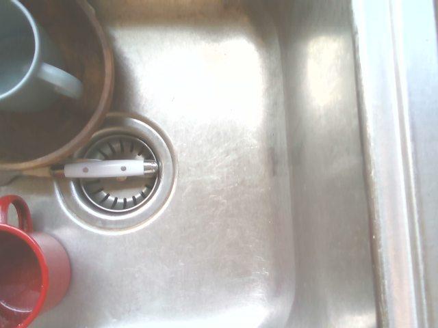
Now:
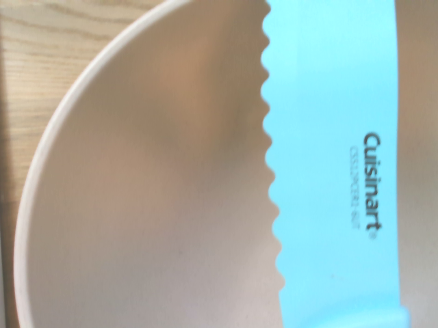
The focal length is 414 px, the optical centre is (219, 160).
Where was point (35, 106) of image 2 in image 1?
out of view
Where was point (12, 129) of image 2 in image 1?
out of view
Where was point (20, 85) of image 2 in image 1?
out of view
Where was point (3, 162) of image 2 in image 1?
out of view
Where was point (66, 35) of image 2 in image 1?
out of view
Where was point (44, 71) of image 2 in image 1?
out of view
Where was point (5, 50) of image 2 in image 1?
out of view
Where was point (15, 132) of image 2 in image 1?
out of view
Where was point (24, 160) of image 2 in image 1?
out of view
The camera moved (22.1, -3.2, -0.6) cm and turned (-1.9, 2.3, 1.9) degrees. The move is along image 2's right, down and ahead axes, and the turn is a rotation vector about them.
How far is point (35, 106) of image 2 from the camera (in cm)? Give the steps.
Match in image 1: out of view, so can't triangulate
Estimated depth ≈ 21.6 cm
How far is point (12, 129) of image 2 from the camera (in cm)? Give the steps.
Match in image 1: out of view, so can't triangulate
Estimated depth ≈ 21.5 cm
